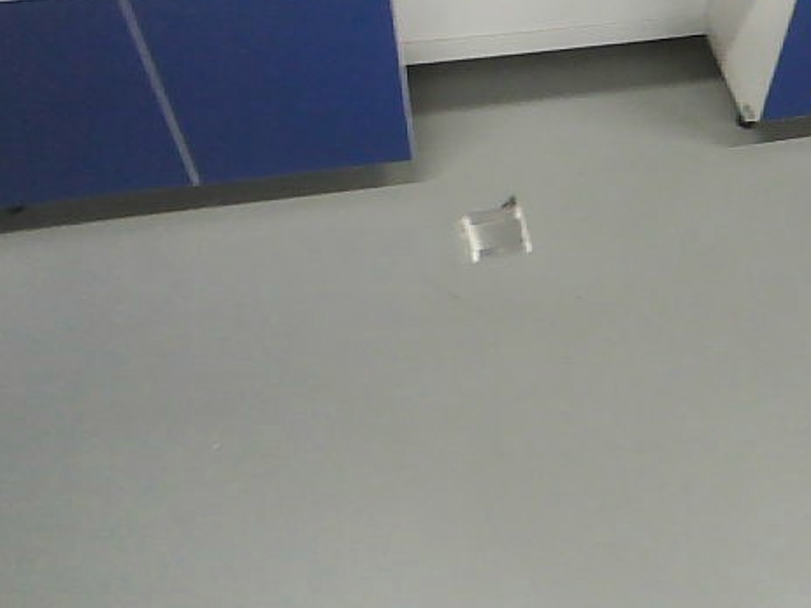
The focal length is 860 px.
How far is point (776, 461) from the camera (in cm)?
137.0
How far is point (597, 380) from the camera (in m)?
1.453
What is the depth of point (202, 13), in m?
1.309
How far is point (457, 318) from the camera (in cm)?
152.8
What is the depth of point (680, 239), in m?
1.628
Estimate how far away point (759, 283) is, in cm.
156.7
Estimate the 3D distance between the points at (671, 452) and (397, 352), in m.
0.488
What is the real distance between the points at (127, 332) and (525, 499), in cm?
76.5
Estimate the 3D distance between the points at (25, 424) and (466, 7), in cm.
110.7
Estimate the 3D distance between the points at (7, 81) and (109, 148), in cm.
18.9
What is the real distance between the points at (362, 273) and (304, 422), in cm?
30.4
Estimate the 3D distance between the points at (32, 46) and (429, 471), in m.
0.876
